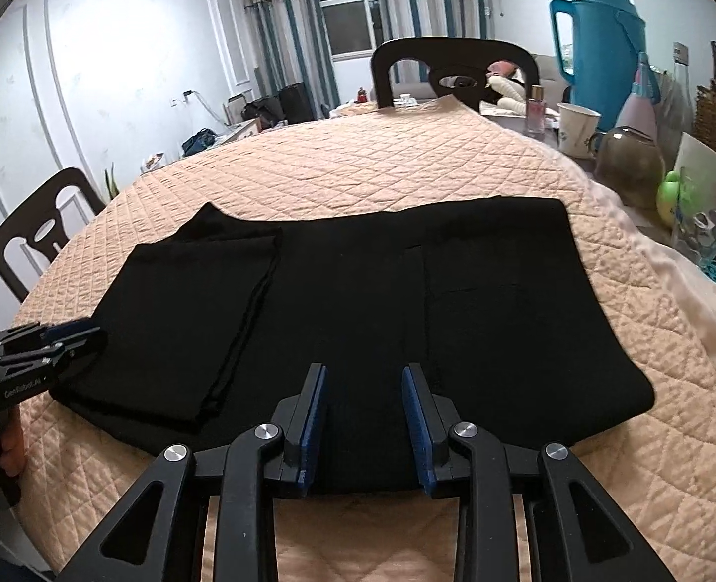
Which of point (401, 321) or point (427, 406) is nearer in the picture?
point (427, 406)

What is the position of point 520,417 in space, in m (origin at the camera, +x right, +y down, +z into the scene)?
(0.065, 0.051, 0.103)

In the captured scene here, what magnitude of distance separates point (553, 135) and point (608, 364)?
49.6 cm

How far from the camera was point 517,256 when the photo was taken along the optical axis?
0.542 feet

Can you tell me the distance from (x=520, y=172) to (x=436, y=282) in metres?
0.220

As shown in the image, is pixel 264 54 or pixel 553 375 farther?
pixel 264 54

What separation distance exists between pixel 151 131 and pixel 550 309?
2591 millimetres

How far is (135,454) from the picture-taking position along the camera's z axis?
0.125 m

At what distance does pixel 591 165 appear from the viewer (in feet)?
1.048

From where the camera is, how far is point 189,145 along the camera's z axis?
2005mm

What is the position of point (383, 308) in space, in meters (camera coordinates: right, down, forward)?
(0.013, 0.009, 0.158)

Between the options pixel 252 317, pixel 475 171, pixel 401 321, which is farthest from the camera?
pixel 475 171

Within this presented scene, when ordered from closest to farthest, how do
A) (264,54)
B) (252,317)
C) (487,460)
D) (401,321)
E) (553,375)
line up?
(487,460) → (553,375) → (401,321) → (252,317) → (264,54)

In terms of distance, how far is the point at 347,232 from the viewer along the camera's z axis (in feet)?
0.719

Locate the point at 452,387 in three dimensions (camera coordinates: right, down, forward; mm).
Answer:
(40, 41, 120)

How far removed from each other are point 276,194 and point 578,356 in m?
0.332

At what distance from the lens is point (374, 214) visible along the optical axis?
0.232 m

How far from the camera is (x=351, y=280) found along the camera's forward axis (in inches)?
7.06

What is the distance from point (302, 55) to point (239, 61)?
0.869 metres

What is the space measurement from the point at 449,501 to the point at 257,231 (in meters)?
0.234

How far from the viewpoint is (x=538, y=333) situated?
128mm

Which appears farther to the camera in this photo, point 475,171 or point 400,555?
point 475,171

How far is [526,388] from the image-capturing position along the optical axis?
0.364 ft
